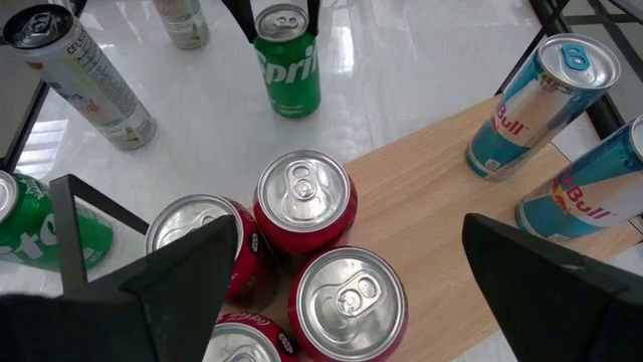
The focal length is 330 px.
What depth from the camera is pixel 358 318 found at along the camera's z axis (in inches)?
6.53

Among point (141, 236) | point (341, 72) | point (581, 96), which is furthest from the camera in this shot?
point (341, 72)

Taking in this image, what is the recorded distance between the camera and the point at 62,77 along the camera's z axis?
28.7 centimetres

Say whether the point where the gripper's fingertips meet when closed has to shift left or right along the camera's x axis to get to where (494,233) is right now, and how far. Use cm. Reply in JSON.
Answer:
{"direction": "right", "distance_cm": 3.7}

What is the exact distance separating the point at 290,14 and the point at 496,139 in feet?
0.748

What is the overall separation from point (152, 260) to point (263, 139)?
0.340 metres

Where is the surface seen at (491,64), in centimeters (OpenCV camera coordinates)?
(24.2, -16.3, 45.9)

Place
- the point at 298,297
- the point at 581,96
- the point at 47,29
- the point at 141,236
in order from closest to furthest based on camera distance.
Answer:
the point at 298,297 < the point at 581,96 < the point at 47,29 < the point at 141,236

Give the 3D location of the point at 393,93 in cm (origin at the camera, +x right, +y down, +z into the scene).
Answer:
(9.7, -11.6, 43.7)

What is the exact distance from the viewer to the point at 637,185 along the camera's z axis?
198mm

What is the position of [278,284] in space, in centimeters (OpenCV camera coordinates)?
(-3.5, 8.5, 26.7)

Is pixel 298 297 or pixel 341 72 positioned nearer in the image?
pixel 298 297

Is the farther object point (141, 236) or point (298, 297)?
point (141, 236)

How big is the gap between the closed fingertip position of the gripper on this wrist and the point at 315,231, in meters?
0.075

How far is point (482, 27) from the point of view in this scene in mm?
495

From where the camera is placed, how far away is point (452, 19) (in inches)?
19.82

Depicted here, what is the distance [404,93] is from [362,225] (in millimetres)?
218

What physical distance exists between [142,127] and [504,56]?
49.6 centimetres

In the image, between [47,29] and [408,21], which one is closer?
[47,29]

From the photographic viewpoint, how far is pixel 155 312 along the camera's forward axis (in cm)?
6.4

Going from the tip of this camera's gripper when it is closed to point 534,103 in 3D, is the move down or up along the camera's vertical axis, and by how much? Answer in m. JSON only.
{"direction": "up", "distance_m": 0.075}

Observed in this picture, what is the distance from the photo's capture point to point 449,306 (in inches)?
10.90

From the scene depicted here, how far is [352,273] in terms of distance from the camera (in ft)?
0.578

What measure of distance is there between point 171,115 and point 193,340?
399 millimetres

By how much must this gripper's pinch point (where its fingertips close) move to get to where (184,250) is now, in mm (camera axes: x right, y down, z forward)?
(-44, -1, -31)

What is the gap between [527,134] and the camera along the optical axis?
0.852 ft

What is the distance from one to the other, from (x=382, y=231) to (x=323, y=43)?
31.0 centimetres
